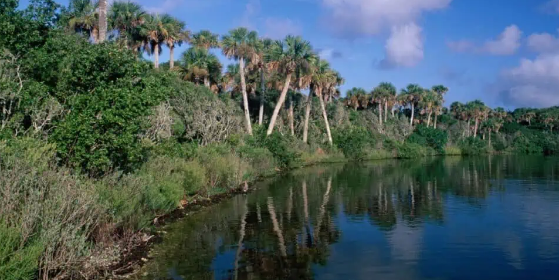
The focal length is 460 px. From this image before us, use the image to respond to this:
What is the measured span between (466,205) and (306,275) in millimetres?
14297

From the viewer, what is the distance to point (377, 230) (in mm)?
16923

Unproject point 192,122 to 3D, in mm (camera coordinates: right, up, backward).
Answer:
(-6583, 1281, -34479)

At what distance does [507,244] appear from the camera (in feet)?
48.9

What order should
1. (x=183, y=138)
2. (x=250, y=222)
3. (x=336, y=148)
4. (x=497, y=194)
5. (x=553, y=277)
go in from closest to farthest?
(x=553, y=277) → (x=250, y=222) → (x=497, y=194) → (x=183, y=138) → (x=336, y=148)

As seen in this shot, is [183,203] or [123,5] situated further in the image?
[123,5]

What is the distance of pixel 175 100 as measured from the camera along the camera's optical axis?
34.3 meters

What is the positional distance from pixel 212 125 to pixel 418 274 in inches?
988

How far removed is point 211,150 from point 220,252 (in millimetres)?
13573

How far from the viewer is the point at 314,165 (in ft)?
167

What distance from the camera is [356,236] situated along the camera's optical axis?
52.1ft

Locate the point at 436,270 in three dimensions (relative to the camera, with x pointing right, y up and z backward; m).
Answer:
(4.13, -3.42, -12.11)

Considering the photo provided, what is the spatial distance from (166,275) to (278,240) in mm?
4725

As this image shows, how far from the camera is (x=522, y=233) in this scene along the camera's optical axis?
54.3ft

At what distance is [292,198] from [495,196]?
11660 mm

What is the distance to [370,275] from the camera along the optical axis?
11.6 meters

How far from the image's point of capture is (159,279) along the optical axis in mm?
10889

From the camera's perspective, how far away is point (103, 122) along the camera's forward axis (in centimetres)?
1399

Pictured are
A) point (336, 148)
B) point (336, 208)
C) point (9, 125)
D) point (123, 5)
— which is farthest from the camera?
point (336, 148)

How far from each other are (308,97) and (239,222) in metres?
37.2

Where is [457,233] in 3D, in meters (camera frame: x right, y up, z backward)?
(6.38, -3.35, -16.56)

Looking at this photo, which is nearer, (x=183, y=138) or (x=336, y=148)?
(x=183, y=138)
